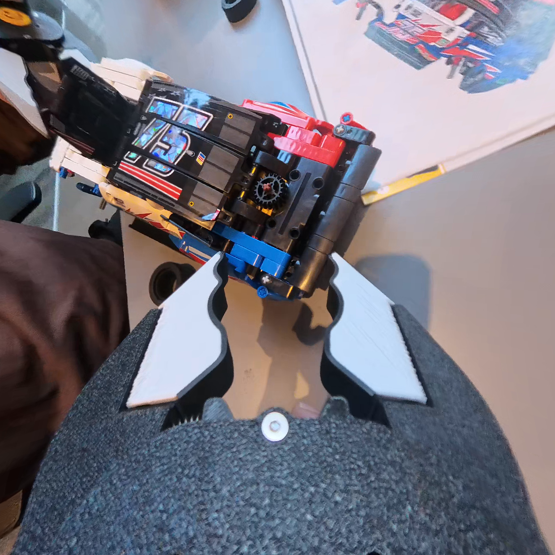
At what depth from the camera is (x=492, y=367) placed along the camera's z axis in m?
0.129

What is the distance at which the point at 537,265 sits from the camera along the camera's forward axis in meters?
0.129

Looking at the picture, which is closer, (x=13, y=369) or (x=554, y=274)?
(x=554, y=274)

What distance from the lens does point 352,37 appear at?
0.643 feet

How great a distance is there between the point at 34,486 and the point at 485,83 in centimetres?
27.5

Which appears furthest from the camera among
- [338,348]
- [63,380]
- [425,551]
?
[63,380]

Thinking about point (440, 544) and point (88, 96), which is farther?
point (88, 96)

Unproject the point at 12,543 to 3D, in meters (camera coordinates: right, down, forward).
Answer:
(-0.382, 0.383, 0.336)

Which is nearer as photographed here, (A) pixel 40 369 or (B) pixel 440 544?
(B) pixel 440 544

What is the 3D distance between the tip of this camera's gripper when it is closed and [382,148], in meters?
0.119

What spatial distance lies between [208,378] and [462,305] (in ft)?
0.493

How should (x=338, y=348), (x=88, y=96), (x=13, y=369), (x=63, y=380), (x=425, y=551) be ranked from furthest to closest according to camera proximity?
(x=63, y=380) > (x=13, y=369) > (x=88, y=96) > (x=338, y=348) > (x=425, y=551)

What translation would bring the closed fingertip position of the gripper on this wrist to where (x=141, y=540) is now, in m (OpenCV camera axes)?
(-0.021, 0.056, -0.116)

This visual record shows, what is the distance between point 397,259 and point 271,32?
28.3 centimetres

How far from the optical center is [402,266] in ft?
0.516

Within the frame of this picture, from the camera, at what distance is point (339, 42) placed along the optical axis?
7.83 inches

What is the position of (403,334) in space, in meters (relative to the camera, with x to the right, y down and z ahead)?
(0.043, 0.020, 0.080)

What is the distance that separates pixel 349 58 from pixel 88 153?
0.223 meters

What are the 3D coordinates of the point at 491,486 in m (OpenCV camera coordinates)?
(0.043, 0.042, 0.046)

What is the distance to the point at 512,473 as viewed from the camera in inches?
1.89

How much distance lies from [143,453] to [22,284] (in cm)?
37.6

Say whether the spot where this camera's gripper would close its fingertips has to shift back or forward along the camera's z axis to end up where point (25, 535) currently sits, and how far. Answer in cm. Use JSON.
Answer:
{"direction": "back", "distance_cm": 11.2}

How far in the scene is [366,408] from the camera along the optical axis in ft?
0.212

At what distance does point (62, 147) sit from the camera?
0.728 feet

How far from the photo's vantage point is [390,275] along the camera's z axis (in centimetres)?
15.9

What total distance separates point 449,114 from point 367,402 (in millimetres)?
200

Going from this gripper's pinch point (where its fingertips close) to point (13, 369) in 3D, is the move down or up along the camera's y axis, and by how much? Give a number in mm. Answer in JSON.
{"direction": "down", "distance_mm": 114}
